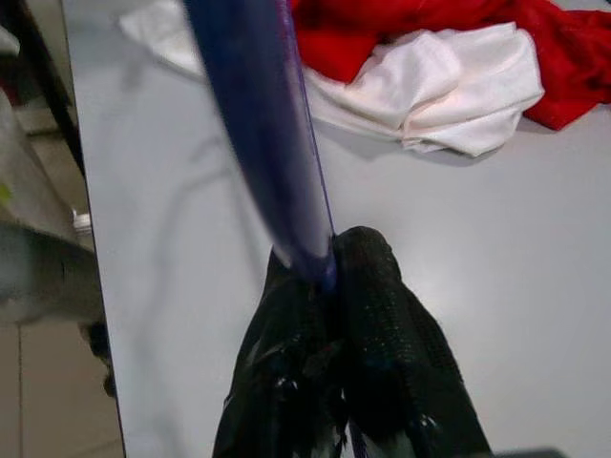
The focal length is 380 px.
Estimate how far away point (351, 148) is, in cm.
30.2
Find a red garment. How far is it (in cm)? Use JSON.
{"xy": [338, 31], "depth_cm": 30.2}
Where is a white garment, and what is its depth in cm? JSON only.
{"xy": [452, 90], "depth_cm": 29.0}
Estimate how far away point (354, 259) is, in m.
0.077
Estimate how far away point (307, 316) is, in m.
0.064
